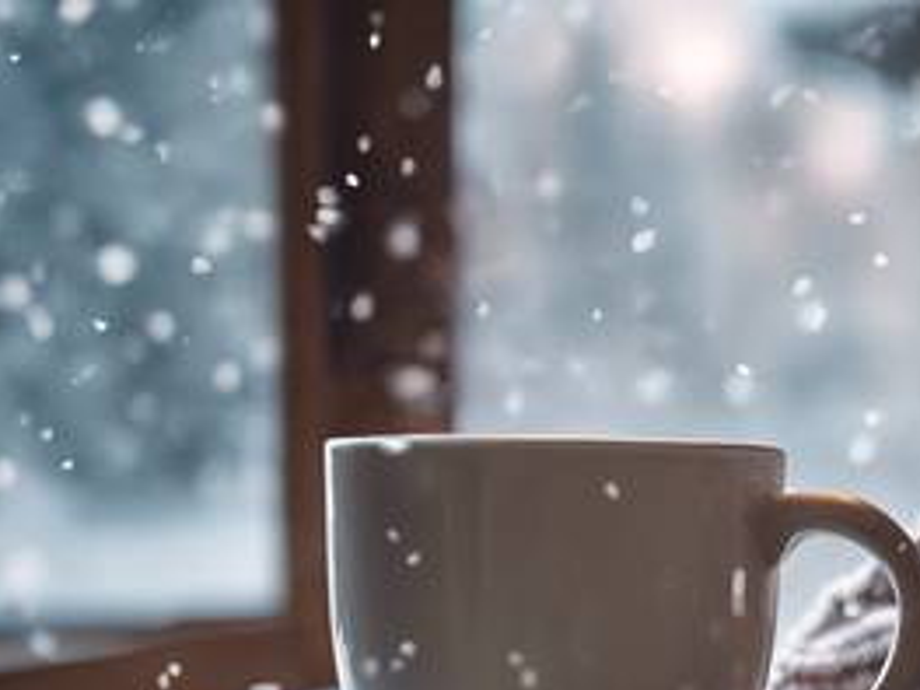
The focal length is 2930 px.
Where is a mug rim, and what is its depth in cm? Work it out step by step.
Position in the image: (550, 443)
Edges: (327, 439), (781, 450)
Size in the image = √((781 − 327)² + (450 − 439)²) = 454 px
True size ≈ 8.6 cm
Depth = focal length × true size ÷ size in the image = 2930 × 8.6 ÷ 454 = 55.5 cm
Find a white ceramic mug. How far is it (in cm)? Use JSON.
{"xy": [578, 660], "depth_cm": 55.3}
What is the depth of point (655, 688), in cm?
56.0
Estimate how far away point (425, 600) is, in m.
0.554
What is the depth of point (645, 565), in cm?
55.5
